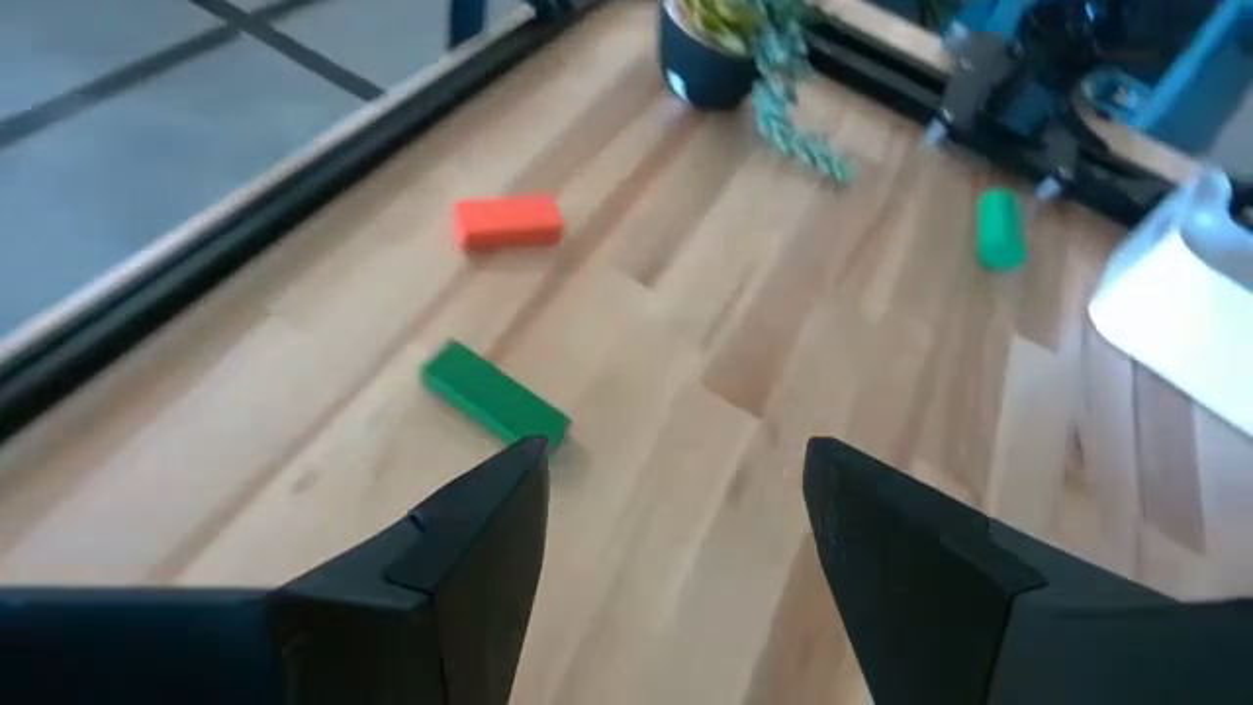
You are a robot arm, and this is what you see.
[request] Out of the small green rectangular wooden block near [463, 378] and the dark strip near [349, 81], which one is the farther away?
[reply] dark strip
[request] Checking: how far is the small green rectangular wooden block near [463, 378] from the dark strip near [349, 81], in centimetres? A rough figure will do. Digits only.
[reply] 178
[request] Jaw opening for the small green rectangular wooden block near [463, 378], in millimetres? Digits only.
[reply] 26
